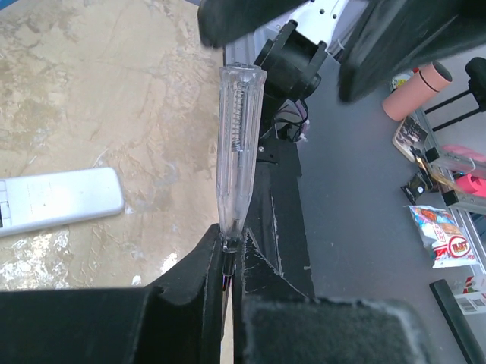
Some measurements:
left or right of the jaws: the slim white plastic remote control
With respect to the fingers, the slim white plastic remote control is located on the left.

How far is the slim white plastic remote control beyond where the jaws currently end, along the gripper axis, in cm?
Projected onto the approach axis, the distance from the fingertips to the slim white plastic remote control comes to 9.6 centimeters.

